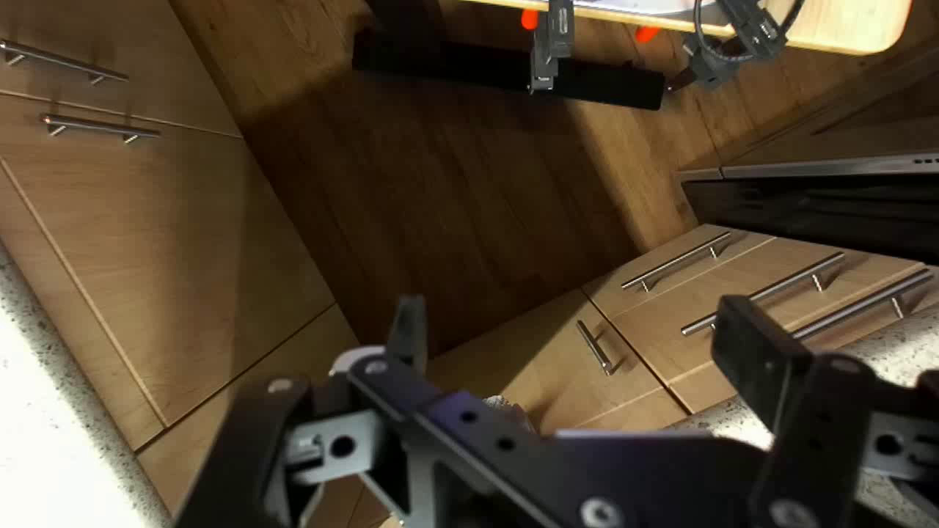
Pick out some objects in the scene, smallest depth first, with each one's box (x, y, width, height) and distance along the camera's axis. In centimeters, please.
1. wooden drawer: [803, 278, 136, 74], 51.4 cm
2. wooden drawer: [138, 305, 219, 209], 56.0 cm
3. wooden drawer: [669, 362, 68, 51], 56.7 cm
4. wooden cabinet: [0, 0, 357, 512], 70.8 cm
5. wooden drawer: [0, 96, 333, 329], 76.3 cm
6. wooden drawer: [613, 238, 308, 174], 77.4 cm
7. wooden cabinet: [430, 225, 494, 208], 87.1 cm
8. wooden drawer: [428, 290, 256, 144], 88.9 cm
9. wooden drawer: [0, 0, 239, 135], 95.8 cm
10. wooden drawer: [583, 224, 189, 95], 106.2 cm

